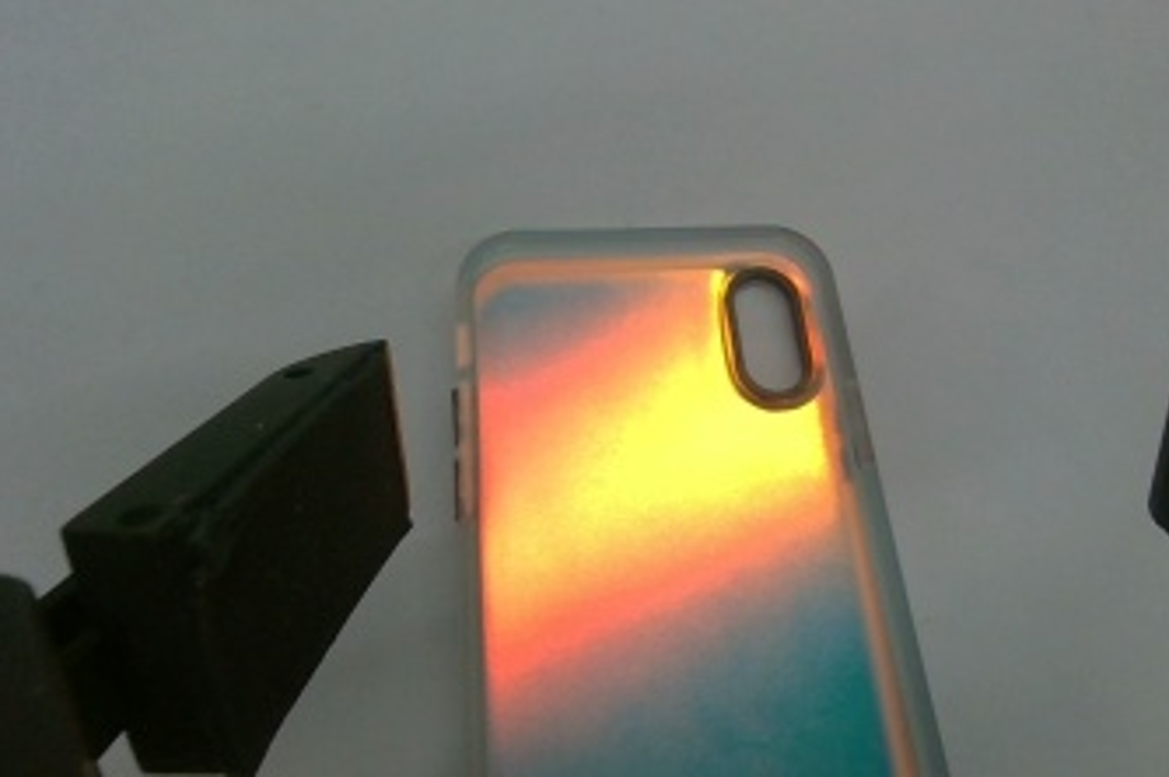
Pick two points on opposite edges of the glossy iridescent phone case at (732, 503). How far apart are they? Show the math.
Actual span ≈ 7.9 cm
Edge pixels: (461, 511), (884, 499)
Span in the image = sqrt((884 - 461)^2 + (511 - 499)^2) = 423 px
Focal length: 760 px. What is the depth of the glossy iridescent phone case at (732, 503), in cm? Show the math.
Depth = focal length * actual span / span in the image = 760 * 7.9 / 423 = 14.2 cm
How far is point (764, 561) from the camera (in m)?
0.14
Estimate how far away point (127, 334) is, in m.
0.14
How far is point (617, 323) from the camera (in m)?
0.15
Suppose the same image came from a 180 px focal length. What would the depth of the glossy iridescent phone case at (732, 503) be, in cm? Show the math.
Depth = focal length * actual span / span in the image = 180 * 7.9 / 423 = 3.4 cm
